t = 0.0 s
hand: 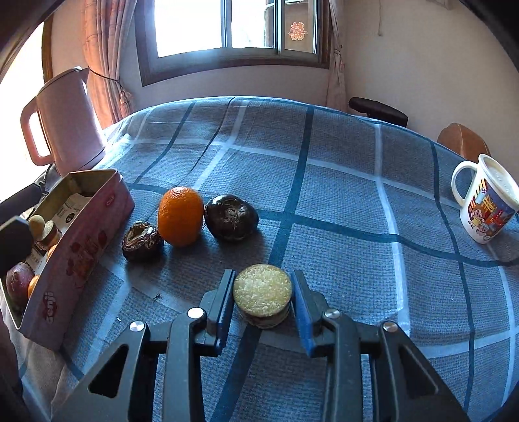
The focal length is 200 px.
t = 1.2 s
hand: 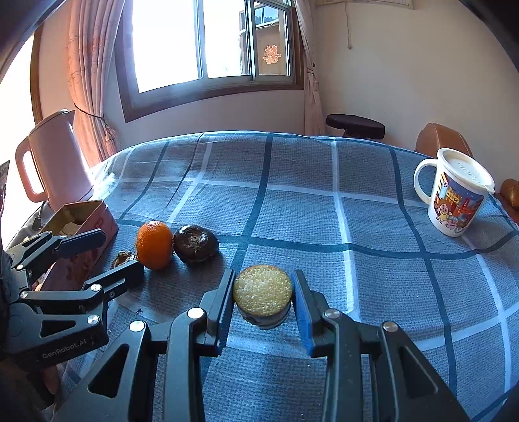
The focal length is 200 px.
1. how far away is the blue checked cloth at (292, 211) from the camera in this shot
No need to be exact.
0.24 metres
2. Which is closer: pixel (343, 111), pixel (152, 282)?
pixel (152, 282)
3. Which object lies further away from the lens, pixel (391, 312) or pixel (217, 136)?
pixel (217, 136)
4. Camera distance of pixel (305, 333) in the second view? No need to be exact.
0.07 metres
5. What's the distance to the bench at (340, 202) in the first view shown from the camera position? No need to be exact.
0.19 metres
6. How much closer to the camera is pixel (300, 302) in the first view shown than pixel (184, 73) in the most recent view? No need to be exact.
0.92 metres
